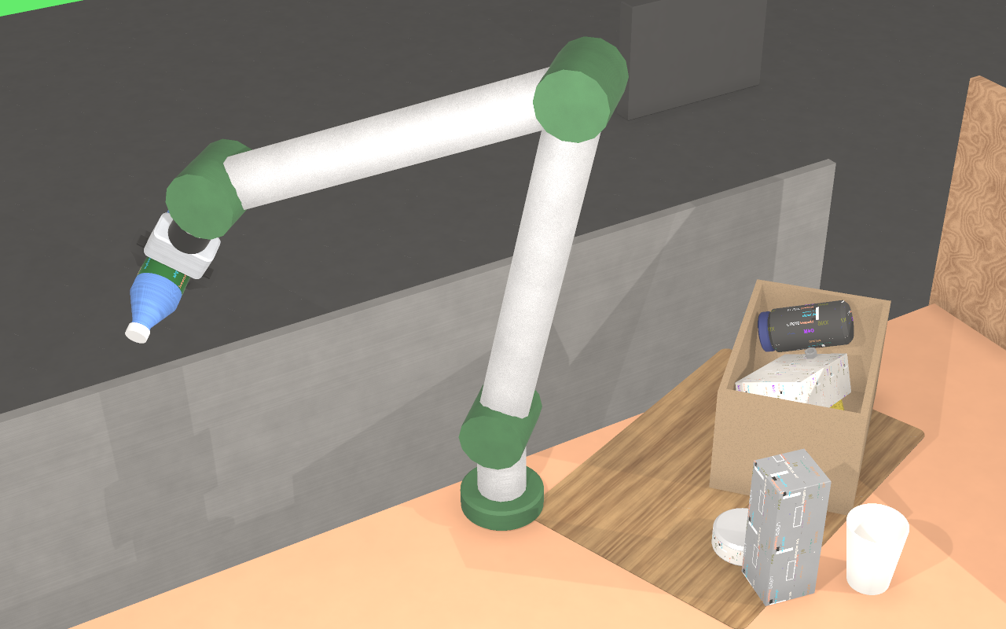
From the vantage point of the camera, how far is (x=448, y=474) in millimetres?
2472

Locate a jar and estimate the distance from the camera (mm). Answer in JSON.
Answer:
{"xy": [805, 326], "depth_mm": 2105}

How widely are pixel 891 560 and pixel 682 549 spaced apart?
0.905ft

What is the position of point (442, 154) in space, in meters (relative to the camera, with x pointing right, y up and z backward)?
(-0.071, 0.186, -1.670)

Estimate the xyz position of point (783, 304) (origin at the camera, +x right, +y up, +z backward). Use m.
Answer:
(0.428, 0.015, -2.180)

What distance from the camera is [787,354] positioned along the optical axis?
7.111 ft

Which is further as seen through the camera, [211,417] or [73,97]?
[73,97]

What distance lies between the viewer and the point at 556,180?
166.6 cm

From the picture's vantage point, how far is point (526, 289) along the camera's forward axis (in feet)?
5.785

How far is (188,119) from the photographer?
490.3 centimetres

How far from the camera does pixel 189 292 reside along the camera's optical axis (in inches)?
157.03

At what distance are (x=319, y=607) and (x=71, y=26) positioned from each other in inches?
169.27

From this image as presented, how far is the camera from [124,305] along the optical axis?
12.923 feet

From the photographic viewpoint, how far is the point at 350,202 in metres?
4.407

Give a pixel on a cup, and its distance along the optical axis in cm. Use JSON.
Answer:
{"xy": [874, 546], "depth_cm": 180.3}

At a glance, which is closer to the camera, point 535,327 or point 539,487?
point 535,327

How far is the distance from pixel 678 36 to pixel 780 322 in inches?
111.36

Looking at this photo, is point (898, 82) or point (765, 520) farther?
point (898, 82)

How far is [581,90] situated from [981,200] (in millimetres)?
964
